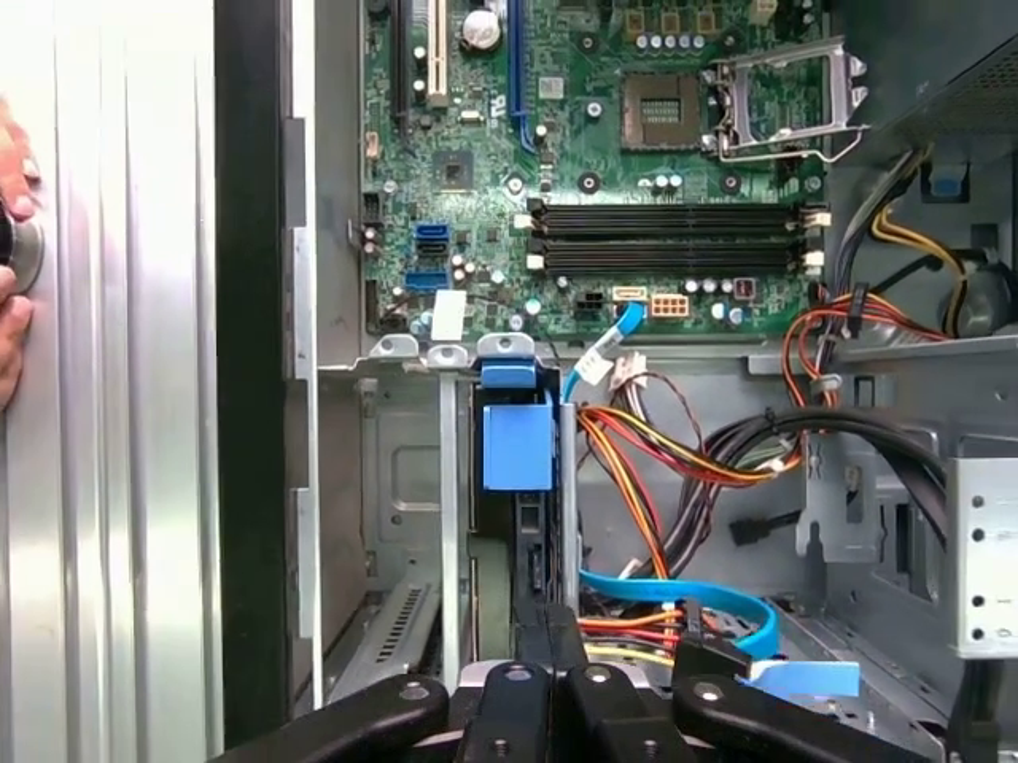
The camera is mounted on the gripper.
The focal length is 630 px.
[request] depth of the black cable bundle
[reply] ~24.0 centimeters.
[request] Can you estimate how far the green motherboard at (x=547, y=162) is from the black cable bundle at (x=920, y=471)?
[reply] ~22.3 centimeters.
